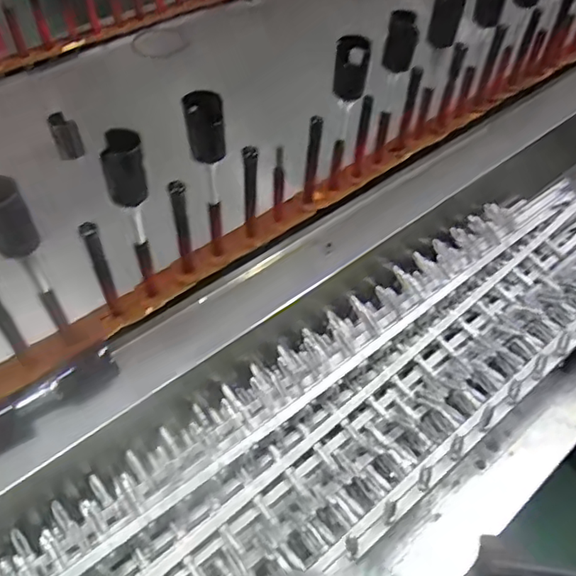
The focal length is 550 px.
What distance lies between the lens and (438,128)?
35.21 inches

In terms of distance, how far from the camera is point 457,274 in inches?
32.07

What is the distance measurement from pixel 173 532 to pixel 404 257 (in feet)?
1.80

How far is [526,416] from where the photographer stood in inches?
31.33

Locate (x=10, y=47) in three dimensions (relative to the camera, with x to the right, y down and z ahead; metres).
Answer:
(-0.505, -0.438, 0.996)

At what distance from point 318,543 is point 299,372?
0.20m

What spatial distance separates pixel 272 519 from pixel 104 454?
22.5 centimetres

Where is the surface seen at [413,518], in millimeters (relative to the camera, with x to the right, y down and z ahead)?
(163, 299, 711)

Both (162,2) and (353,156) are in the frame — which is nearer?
(353,156)

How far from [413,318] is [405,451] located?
0.18 meters

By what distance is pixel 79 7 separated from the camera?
1.02m

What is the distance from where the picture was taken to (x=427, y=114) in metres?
0.86

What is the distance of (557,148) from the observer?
46.94 inches

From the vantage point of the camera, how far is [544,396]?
0.79 meters

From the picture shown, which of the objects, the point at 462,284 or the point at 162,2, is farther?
the point at 162,2

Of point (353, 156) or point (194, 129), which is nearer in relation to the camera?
point (194, 129)

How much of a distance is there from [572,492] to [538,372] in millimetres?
1071

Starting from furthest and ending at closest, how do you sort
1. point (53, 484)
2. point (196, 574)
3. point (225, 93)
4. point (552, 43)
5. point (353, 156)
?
point (225, 93)
point (552, 43)
point (353, 156)
point (53, 484)
point (196, 574)

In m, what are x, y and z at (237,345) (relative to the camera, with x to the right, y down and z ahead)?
(-0.070, 0.080, 0.755)

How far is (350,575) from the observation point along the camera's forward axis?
0.36 m

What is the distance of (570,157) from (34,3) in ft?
3.62

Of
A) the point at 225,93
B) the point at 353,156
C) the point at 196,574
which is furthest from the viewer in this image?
the point at 225,93

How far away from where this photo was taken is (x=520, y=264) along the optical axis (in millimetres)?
829
